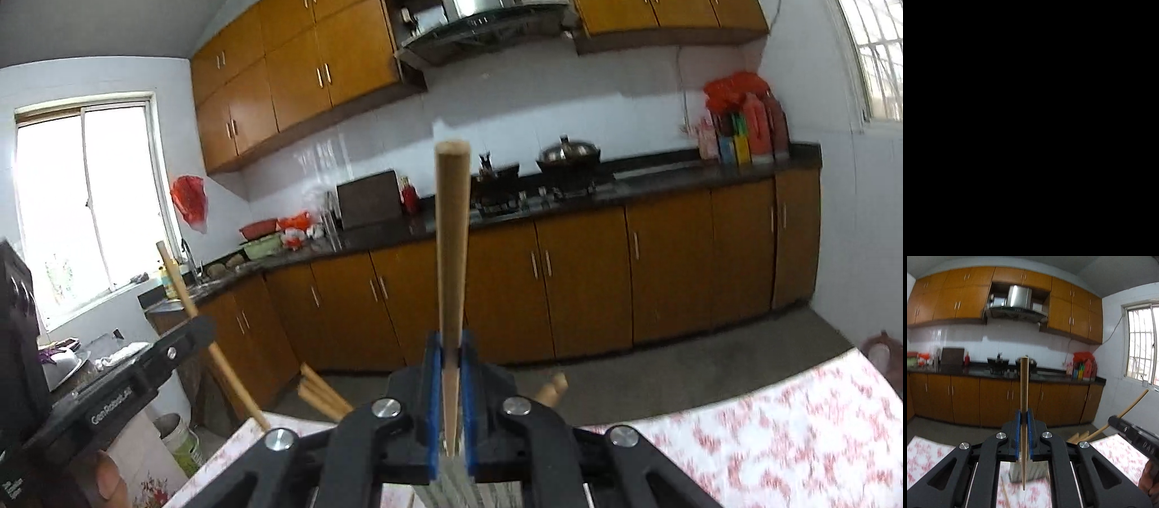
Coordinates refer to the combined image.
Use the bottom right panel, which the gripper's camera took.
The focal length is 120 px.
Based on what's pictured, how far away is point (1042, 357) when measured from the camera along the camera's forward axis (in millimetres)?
1968

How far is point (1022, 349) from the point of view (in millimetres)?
1857

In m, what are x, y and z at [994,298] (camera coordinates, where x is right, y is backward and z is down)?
(-0.603, -1.530, -1.368)

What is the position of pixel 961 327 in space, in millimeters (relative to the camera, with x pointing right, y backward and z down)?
(-1121, -1518, -881)

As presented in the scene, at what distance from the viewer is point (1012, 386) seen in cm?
137.7

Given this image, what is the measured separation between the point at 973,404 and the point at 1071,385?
129.3 centimetres

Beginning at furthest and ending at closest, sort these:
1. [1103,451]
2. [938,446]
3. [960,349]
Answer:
[960,349] > [1103,451] > [938,446]

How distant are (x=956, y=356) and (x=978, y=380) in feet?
2.417

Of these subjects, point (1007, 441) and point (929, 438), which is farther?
point (929, 438)

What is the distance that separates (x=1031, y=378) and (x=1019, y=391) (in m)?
0.221

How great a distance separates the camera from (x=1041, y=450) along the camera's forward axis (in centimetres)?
7.0

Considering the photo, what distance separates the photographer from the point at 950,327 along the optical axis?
146.0cm

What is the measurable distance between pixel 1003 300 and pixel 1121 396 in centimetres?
236.1

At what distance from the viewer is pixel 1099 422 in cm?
177.2

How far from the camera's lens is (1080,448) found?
66mm

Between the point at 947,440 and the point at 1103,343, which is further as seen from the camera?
the point at 1103,343

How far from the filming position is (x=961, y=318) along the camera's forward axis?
1215 millimetres
